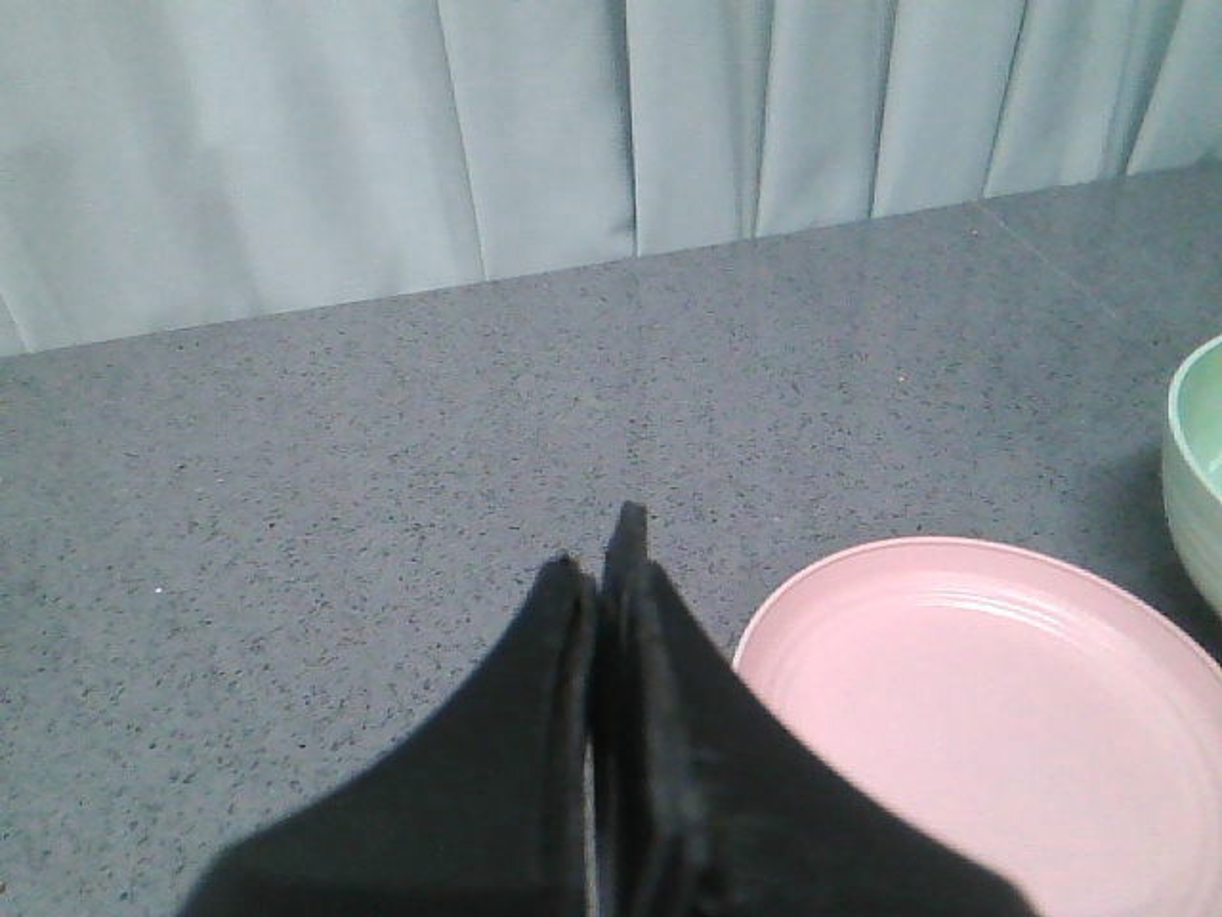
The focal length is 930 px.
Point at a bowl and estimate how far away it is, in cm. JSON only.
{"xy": [1194, 400], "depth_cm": 41.9}
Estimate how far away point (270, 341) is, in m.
0.653
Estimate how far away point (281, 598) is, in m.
0.466
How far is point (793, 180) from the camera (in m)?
0.709
